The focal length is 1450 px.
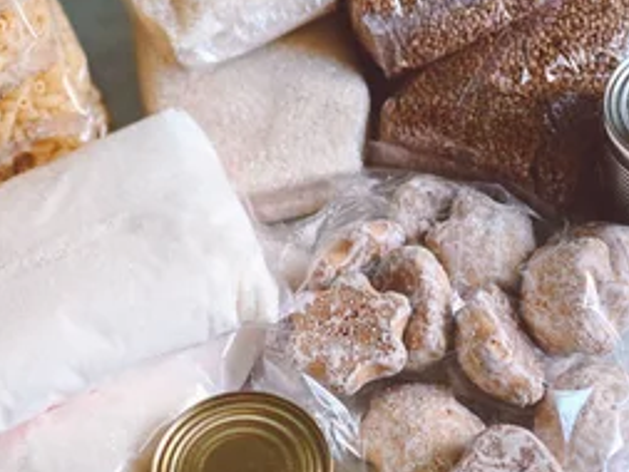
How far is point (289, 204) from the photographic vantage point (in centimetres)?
113

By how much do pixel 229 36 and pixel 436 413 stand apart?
34cm

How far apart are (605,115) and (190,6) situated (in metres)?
0.32

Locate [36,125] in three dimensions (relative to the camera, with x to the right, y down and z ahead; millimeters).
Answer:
(-211, -84, 1091)

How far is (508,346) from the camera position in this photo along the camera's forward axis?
99cm

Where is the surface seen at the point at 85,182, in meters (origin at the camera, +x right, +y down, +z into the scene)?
(-0.16, -0.04, 1.02)

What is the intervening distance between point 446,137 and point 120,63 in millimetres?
325

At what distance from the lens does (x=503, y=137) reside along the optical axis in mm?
1104

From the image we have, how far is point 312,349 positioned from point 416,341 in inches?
2.8

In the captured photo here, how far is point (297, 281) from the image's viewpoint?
1078 millimetres

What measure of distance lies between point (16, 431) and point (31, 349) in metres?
0.07

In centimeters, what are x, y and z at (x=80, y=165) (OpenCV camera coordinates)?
(-17, -5, 104)

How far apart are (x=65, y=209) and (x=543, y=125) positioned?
359 millimetres

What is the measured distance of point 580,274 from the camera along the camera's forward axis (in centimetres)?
101

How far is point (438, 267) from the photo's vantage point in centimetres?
104

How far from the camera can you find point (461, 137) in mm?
1111

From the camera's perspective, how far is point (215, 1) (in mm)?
1108

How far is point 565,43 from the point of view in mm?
1119
